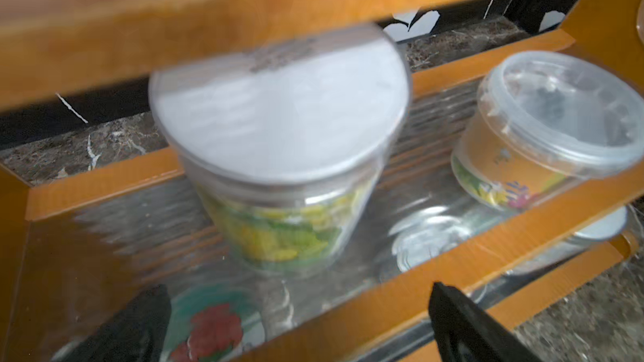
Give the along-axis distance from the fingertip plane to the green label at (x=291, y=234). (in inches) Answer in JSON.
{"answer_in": 0.3}
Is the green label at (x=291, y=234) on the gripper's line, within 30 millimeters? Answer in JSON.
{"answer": true}
